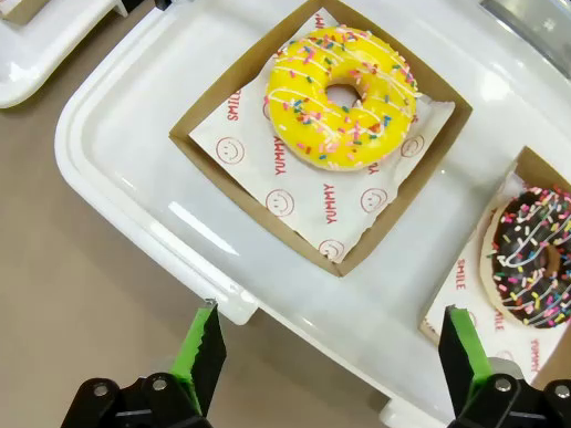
If the image were mirrored left to right before planning, on which side, right or left, would the chocolate donut at pixel (537,262) appear?
Left
A person stands in front of the camera, facing it. Which of their hands, left or right, is nearer to the chocolate donut at pixel (537,262)?
Left
